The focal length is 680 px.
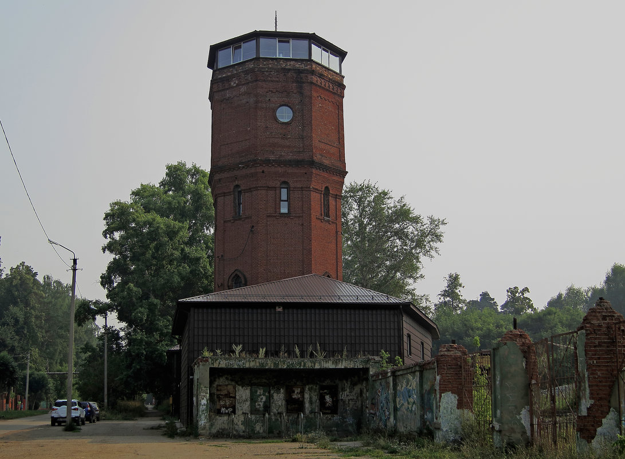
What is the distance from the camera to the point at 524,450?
38.4ft

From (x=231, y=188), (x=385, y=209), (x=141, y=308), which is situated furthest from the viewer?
(x=385, y=209)

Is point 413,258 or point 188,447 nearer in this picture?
point 188,447

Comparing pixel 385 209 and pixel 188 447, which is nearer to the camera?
pixel 188 447

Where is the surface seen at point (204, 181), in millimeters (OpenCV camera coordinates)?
(-8213, -3626, 52125)

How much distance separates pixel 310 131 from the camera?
3325 centimetres

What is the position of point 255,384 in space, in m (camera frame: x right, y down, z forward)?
(-1.96, 5.29, 23.39)

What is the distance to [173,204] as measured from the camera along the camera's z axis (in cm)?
4897

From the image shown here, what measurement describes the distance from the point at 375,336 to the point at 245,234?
9235mm

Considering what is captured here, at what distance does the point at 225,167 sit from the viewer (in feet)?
110

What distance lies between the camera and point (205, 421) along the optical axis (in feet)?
71.9

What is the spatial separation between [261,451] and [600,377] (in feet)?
30.4

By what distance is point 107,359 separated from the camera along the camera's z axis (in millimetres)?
49625

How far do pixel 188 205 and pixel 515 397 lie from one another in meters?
40.4

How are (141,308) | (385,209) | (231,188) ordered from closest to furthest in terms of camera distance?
(231,188) → (141,308) → (385,209)

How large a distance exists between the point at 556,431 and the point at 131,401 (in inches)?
1763

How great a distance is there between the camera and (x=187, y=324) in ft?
95.0

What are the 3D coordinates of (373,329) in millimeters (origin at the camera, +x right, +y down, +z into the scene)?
(2342, 3830, 26109)

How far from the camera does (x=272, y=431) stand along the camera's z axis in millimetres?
22906

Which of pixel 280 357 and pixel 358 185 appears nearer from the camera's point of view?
pixel 280 357

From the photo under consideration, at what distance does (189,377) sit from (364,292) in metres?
7.55

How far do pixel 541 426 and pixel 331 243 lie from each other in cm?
2160

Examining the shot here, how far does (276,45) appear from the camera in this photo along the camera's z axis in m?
33.9
